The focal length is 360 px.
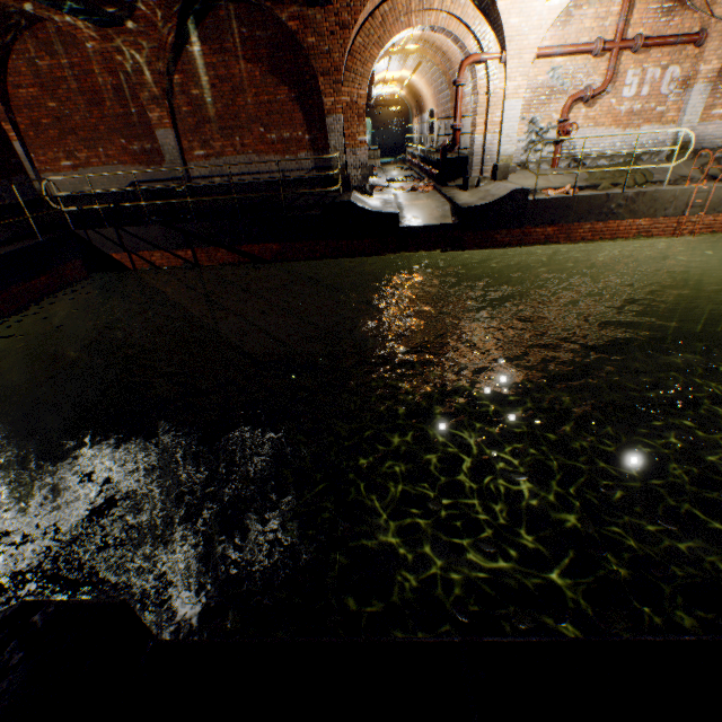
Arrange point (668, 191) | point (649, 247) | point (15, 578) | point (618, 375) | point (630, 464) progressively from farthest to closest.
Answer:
point (618, 375) > point (649, 247) > point (668, 191) > point (630, 464) > point (15, 578)

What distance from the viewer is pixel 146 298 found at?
36.5ft

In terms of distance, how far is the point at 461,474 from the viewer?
868 centimetres

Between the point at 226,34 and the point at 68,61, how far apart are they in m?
4.50

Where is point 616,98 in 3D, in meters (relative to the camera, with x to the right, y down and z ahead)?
(7.14, -7.33, 10.09)

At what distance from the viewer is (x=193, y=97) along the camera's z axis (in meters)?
10.3

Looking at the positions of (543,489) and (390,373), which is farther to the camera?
(390,373)

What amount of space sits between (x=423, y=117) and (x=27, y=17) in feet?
71.4

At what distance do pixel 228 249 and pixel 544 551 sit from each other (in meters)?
10.5

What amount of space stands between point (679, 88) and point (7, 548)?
776 inches

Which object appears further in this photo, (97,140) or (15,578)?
(97,140)

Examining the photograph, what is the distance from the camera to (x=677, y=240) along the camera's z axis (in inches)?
390

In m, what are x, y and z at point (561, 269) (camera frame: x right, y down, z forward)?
(5.76, -2.65, 10.39)

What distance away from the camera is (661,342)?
11352 millimetres

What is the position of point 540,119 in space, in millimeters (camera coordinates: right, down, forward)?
(5167, -6949, 10367)

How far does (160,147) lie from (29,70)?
362cm

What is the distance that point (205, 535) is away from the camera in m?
7.78

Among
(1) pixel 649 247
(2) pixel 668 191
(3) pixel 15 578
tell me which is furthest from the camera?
(1) pixel 649 247

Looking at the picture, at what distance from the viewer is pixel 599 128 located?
10.5m

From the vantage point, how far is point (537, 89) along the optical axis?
1002cm

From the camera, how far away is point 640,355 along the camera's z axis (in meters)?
11.2

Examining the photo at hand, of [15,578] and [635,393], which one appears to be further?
[635,393]

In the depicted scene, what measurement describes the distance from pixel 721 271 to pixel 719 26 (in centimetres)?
607
